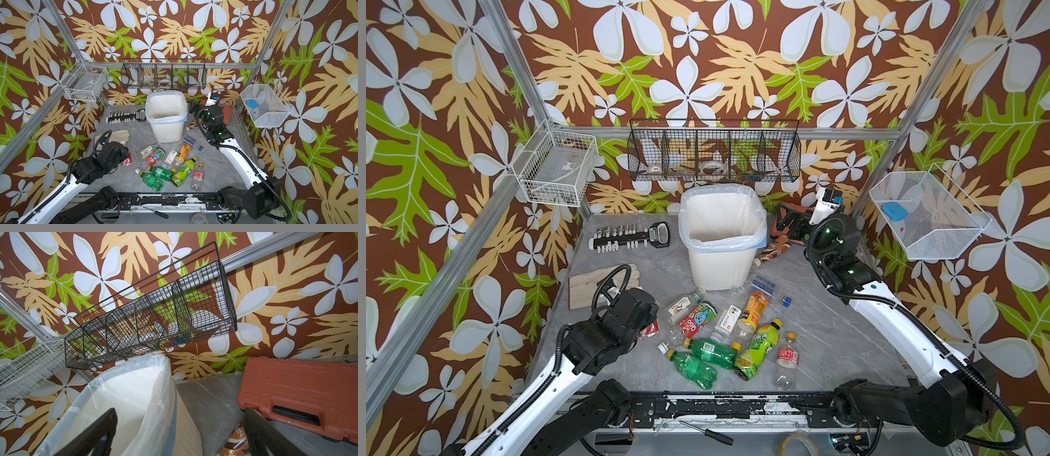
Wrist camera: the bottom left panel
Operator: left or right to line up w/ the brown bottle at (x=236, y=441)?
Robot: Right.
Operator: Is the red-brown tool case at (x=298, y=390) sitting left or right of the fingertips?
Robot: Right.
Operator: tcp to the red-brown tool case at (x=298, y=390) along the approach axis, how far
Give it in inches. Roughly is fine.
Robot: Roughly 7 in.
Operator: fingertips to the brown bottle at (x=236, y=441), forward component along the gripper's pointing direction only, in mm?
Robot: Roughly 115 mm.
